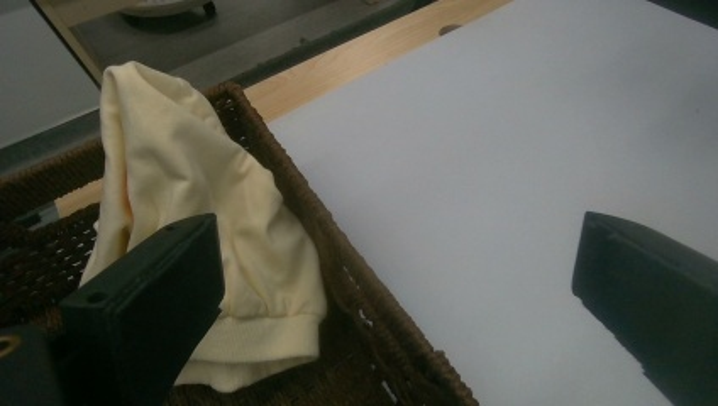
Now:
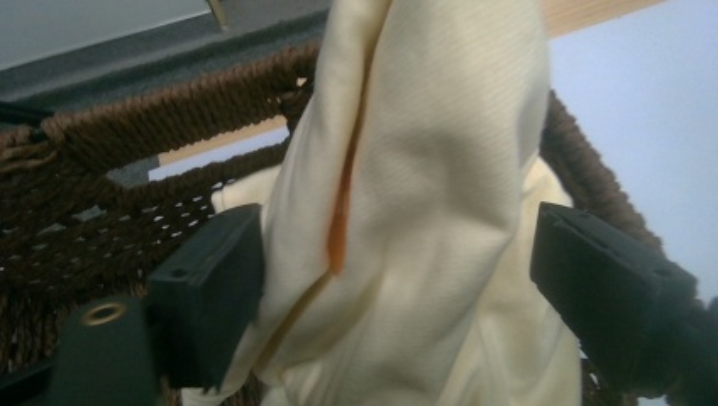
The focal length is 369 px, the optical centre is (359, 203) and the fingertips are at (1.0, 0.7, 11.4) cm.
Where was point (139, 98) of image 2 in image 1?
[29, 168]
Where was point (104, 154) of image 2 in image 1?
[11, 206]
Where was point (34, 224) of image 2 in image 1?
out of view
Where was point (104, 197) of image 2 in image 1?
[14, 237]
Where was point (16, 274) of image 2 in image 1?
out of view
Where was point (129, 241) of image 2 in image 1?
[40, 273]
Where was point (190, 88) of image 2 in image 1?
[60, 158]
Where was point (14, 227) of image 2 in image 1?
out of view
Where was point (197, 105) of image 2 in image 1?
[67, 167]
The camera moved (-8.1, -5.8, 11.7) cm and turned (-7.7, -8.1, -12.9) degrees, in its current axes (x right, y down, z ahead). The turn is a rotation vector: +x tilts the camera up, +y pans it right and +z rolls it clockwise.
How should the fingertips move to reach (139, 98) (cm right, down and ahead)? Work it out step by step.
In image 1: (29, 168)
Lens distortion: small
Corrected for the turn = (29, 168) rotated by (7.7, 8.1, 12.9) degrees = (123, 61)
Shift in y = 61 - 98 = -37 px
Pixels from centre = 61 - 203 = -142 px
Depth = (focal length * move down - pixels from centre * move ahead) / shift = (369 * (-5.8) - (-142) * 11.7) / (-37) = (-2140.2 - (-1661.4)) / (-37) = -478.8 / (-37) = 12.9 cm
Right of the camera = (x - centre x) * depth / focal length = (139 - 359) * 12.9 / 369 = -7.7 cm
Down from the camera = (y - centre y) * depth / focal length = (98 - 203) * 12.9 / 369 = -3.7 cm
Offset = (right, down, depth) - fingertips = (-7.7, -3.7, 12.9) - (1.0, 0.7, 11.4) = (-8.7, -4.4, 1.5) cm
Would the fingertips close on that exact spot? no
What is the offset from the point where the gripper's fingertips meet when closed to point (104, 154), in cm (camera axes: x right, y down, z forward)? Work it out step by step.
In image 1: (11, 206)
Lens distortion: small
Corrected for the turn = (11, 206) rotated by (7.7, 8.1, 12.9) degrees = (105, 93)
Shift in y = 93 - 154 = -61 px
Pixels from centre = 93 - 203 = -110 px
Depth = (focal length * move down - pixels from centre * move ahead) / shift = (369 * (-5.8) - (-110) * 11.7) / (-61) = (-2140.2 - (-1287)) / (-61) = -853.2 / (-61) = 14.0 cm
Right of the camera = (x - centre x) * depth / focal length = (104 - 359) * 14.0 / 369 = -9.7 cm
Down from the camera = (y - centre y) * depth / focal length = (154 - 203) * 14.0 / 369 = -1.9 cm
Offset = (right, down, depth) - fingertips = (-9.7, -1.9, 14.0) - (1.0, 0.7, 11.4) = (-10.7, -2.6, 2.6) cm
Would the fingertips close on that exact spot? no
